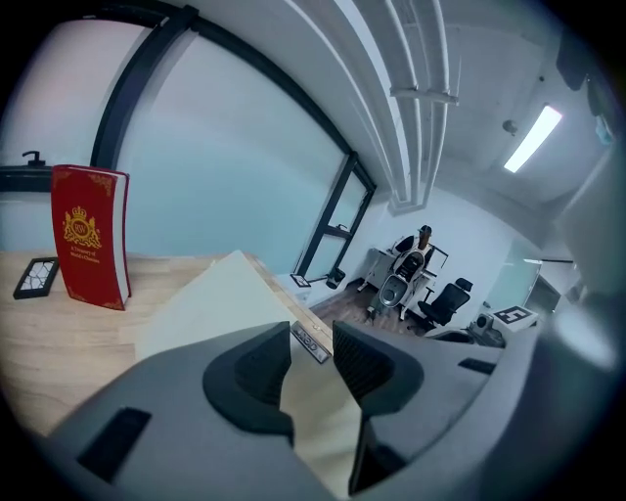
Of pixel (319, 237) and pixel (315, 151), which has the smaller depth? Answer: pixel (315, 151)
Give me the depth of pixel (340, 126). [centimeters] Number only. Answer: 101.4
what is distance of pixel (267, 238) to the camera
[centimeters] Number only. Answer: 118.2
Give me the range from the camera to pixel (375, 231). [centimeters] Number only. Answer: 219.3
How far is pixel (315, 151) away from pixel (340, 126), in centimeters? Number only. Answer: 31.1
